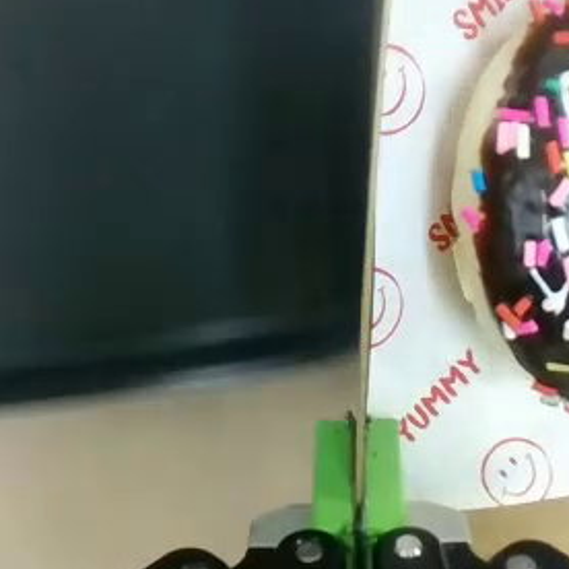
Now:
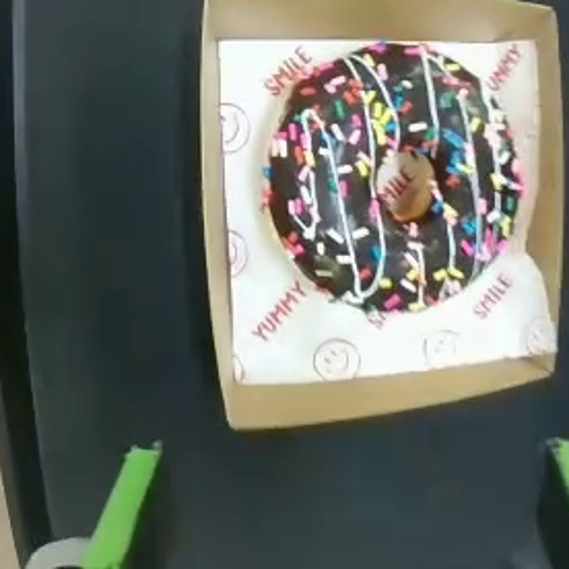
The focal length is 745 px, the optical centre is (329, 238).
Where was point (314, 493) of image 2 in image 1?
[47, 195]
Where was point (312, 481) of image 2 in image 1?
[43, 178]
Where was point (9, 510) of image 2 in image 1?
out of view
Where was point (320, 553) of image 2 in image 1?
[63, 276]
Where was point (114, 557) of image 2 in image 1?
on the gripper
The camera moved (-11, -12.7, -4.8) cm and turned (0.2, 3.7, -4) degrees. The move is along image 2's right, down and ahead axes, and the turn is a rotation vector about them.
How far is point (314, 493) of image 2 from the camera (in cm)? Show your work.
In image 1: (47, 195)
Lens distortion: too large to triangulate
Depth by eye ≈ 29.5 cm
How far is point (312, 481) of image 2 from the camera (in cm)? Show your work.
In image 1: (43, 178)
Lens distortion: too large to triangulate
Depth by eye ≈ 29.4 cm
